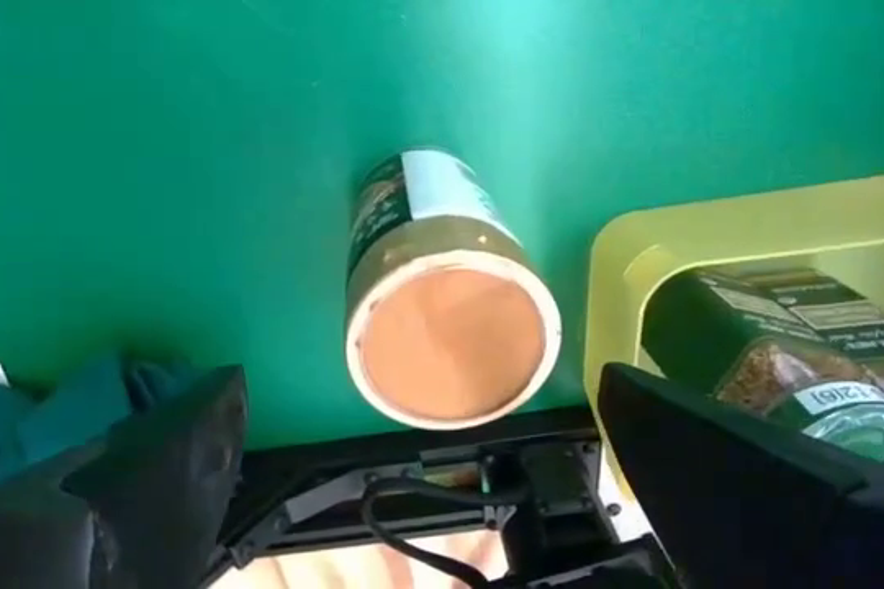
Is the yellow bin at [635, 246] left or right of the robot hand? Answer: My answer: right.
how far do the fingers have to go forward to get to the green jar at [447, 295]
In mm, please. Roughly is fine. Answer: 37 millimetres from the fingertips.
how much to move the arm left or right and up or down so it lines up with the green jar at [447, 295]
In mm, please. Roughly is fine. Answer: Needs 7 millimetres to the right and 6 millimetres up to point at the green jar at [447, 295].
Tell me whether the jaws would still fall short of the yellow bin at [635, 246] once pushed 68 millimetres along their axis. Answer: yes
